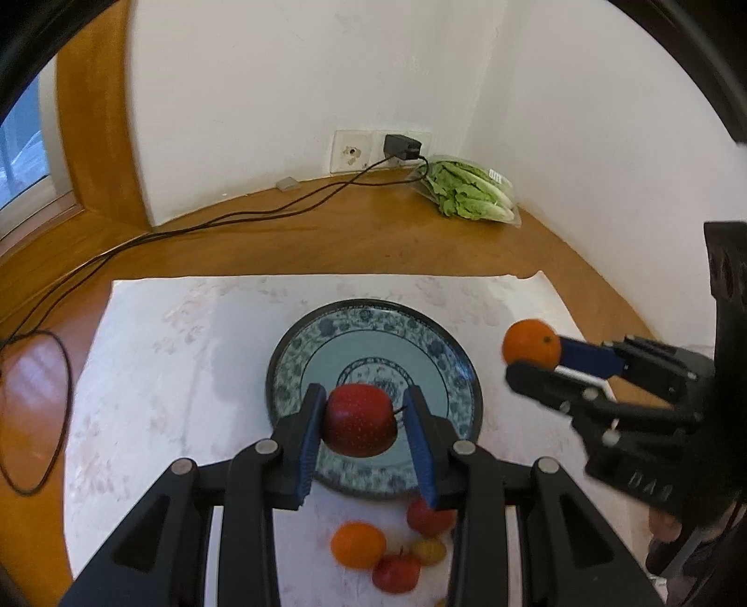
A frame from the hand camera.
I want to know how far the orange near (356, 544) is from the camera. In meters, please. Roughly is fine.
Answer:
Looks like 0.13 meters.
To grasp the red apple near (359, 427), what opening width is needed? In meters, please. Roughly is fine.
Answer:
Approximately 0.03 meters.
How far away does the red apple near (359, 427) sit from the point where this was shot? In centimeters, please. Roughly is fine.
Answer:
10 centimeters or so.
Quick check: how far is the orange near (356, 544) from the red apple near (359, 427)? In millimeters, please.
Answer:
Looks like 97 millimeters.
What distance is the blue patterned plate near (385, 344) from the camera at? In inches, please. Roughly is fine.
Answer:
The camera is 10 inches from the blue patterned plate near (385, 344).
